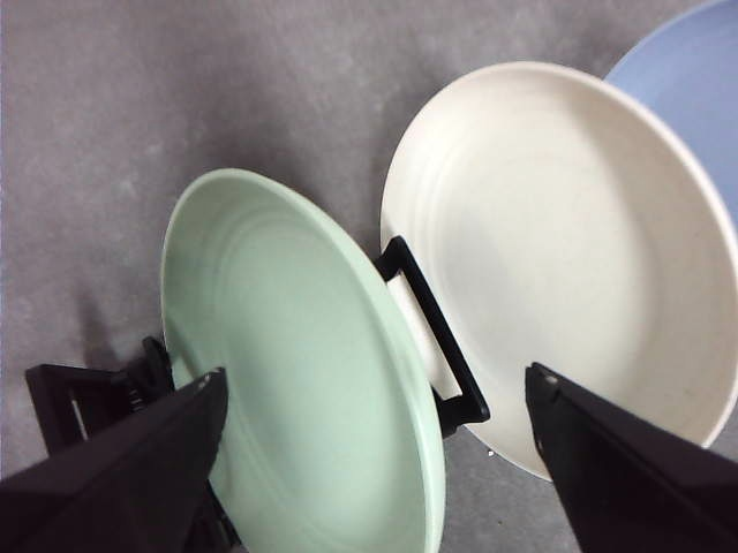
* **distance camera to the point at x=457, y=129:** 0.260 m
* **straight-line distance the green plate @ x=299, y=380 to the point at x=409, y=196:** 0.123 m
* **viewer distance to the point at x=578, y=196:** 0.233 m
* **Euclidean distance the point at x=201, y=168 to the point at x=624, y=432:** 0.340 m
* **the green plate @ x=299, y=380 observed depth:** 0.241 m
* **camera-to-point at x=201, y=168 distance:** 0.370 m
